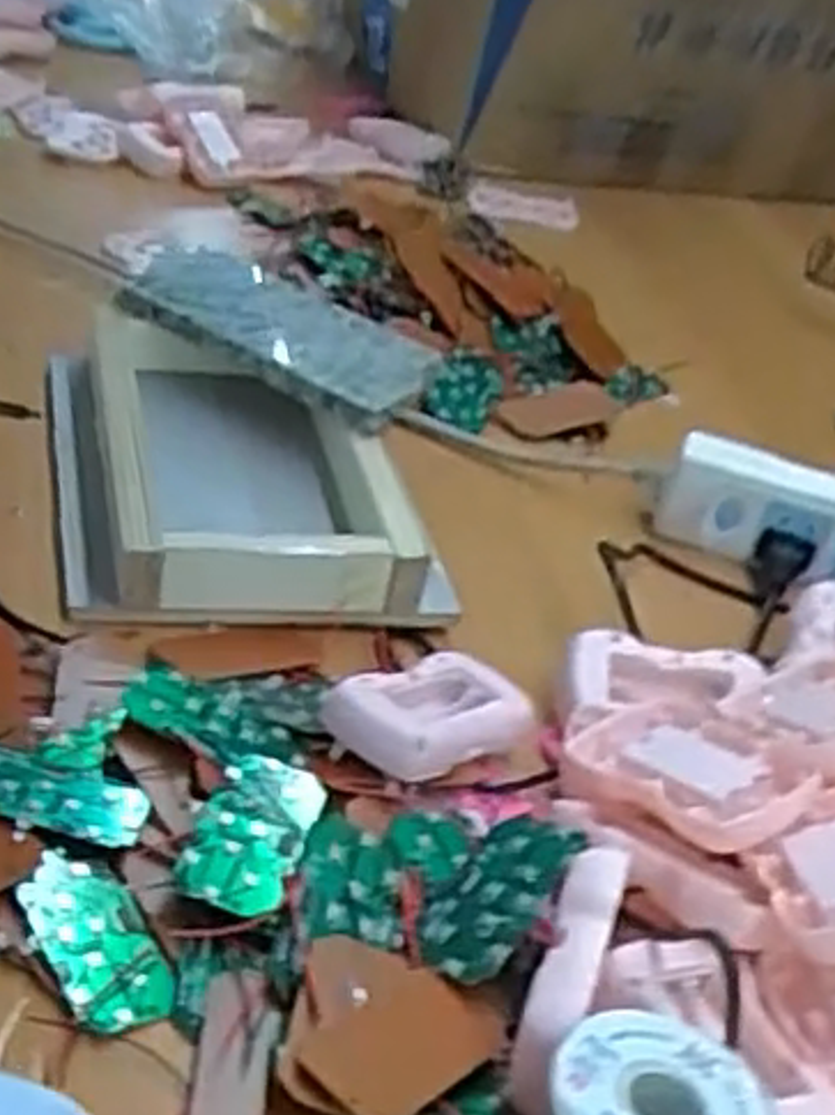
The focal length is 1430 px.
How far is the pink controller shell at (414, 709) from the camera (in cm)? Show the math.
Endpoints: (337, 743), (523, 691)
Actual span ≈ 7.6 cm
Span in the image = √((523 - 337)² + (743 - 691)²) = 193 px
Distance from the camera = focal length × actual span / span in the image = 1430 × 7.6 / 193 = 56.3 cm
